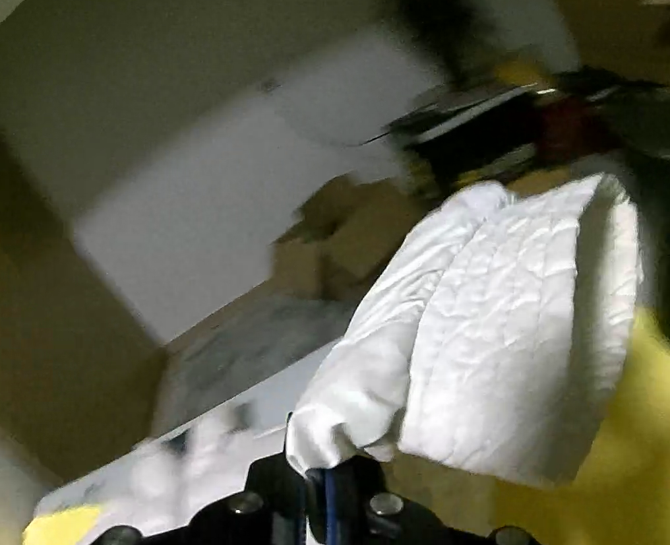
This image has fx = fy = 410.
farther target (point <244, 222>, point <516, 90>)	Point <244, 222>.
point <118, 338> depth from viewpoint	161 centimeters.
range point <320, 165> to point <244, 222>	42 centimeters.
